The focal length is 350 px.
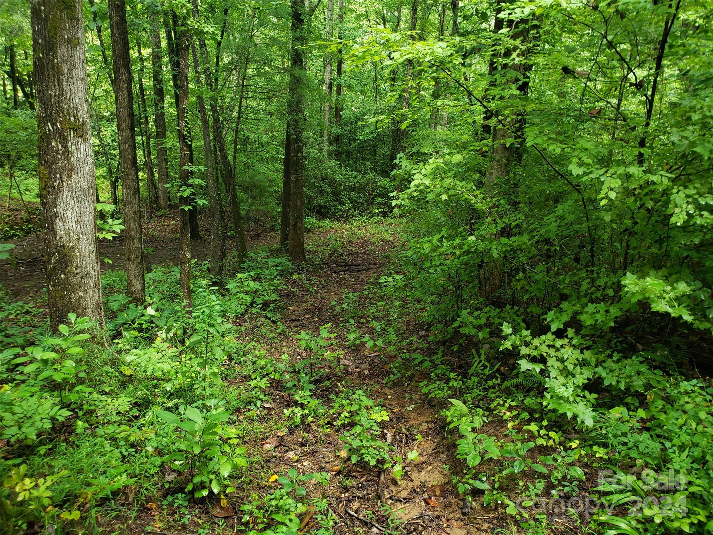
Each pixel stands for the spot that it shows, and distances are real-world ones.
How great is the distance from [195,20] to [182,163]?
259cm

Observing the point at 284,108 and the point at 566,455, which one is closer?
the point at 566,455

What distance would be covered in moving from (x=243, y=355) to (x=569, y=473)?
183 inches

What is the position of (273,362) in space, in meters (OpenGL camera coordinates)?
(-1.35, -1.56, -5.67)

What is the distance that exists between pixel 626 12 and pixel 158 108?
1142 centimetres

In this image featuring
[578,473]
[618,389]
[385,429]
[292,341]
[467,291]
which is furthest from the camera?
[292,341]

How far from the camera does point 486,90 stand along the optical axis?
4270 millimetres

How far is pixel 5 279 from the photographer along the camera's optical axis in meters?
9.32

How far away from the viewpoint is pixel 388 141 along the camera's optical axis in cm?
2283

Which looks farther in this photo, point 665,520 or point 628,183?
point 628,183

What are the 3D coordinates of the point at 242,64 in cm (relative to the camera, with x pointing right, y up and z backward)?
(-288, 513, -877)

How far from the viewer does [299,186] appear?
10898mm

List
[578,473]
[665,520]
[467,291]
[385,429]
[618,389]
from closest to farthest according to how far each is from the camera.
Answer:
[665,520], [578,473], [618,389], [385,429], [467,291]

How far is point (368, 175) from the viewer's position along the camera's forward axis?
20.9 m

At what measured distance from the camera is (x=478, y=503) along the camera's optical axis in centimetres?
304

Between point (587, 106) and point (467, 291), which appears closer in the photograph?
point (587, 106)

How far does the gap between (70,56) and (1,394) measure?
3646 mm

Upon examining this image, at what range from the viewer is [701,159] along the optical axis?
277 centimetres

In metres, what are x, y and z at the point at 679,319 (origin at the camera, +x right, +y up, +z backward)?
(3.19, -0.52, -3.42)

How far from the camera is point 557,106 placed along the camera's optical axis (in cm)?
380

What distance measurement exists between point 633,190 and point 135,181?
303 inches

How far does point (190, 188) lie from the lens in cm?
630

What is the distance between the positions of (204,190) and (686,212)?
48.9 ft
